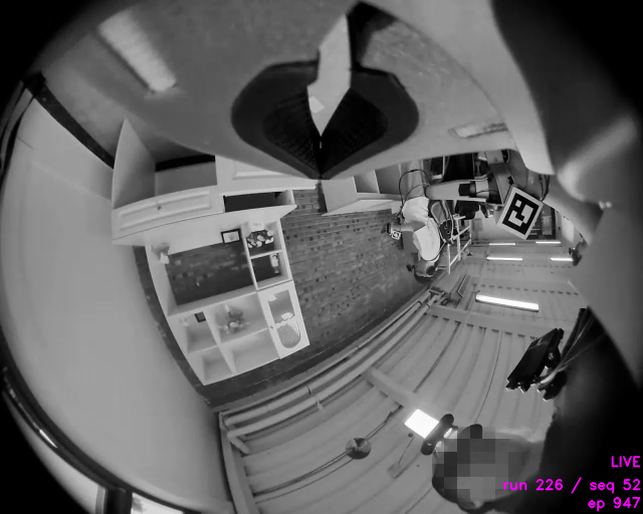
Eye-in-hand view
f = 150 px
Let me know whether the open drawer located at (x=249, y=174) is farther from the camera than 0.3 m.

Yes

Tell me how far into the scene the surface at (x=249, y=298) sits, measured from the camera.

Around 1.24 m

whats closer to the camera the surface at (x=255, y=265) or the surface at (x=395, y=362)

The surface at (x=255, y=265)

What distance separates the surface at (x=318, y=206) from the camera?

Around 1.67 m

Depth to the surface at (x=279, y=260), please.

Around 1.29 m

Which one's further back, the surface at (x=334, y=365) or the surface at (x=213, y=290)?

The surface at (x=334, y=365)

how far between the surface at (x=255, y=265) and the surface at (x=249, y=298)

Around 0.31 m

